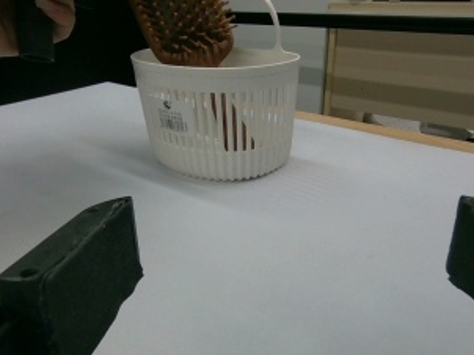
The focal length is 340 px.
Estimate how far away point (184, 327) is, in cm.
17.6
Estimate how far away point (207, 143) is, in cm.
28.8
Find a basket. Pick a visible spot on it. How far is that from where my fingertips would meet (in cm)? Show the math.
Where the fingertips would meet: at (290, 208), depth ≈ 11.2 cm
Basket: at (218, 110), depth ≈ 27.6 cm
Forward = object depth − fingertip depth = 27.6 − 11.2 = 16.4 cm
Right of the fingertips ≈ -4.4 cm
Down from the fingertips ≈ -6.9 cm
Straight-line distance = √(forward² + right² + down²) = √(16.4² + (-4.4)² + (-6.9)²) = 18.3 cm
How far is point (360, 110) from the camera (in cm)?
148.4
